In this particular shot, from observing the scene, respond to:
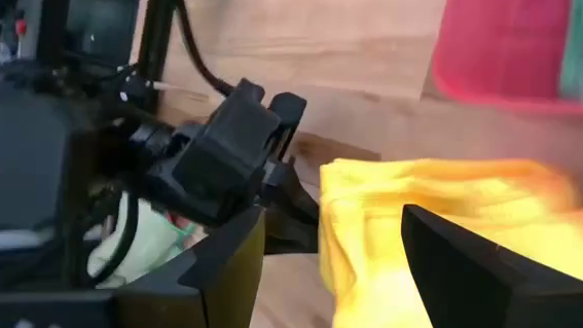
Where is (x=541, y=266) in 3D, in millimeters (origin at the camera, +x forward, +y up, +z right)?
(63, -20, 49)

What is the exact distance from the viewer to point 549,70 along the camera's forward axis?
17.6 centimetres

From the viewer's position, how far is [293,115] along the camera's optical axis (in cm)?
23.4

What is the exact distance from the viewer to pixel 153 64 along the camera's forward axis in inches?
22.48

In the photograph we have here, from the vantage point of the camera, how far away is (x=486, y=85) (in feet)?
0.65

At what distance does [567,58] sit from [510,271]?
0.17 metres

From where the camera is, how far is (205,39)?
1.564 ft

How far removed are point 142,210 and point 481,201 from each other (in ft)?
1.39

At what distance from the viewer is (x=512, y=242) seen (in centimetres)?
16.7

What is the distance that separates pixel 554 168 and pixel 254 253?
172mm

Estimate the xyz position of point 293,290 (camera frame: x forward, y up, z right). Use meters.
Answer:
(0.307, -0.117, 0.002)

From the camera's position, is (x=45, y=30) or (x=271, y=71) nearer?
(x=45, y=30)

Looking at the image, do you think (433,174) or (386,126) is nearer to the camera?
(433,174)

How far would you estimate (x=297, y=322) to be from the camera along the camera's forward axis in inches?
11.77

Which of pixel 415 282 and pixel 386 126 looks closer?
pixel 415 282

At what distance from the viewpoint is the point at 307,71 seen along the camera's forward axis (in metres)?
0.32

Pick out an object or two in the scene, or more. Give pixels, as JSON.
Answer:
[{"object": "yellow towel", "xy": [443, 213]}]

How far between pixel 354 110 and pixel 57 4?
20.0cm
